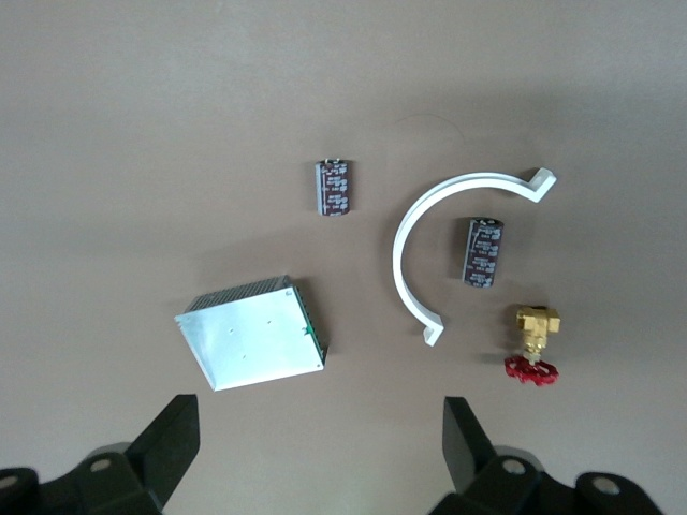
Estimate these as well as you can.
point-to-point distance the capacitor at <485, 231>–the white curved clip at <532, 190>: 5.2 cm.
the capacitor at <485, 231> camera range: 37.3 cm.
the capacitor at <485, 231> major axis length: 6.5 cm.
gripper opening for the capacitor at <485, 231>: 2.7 cm.
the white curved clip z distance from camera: 35.8 cm.
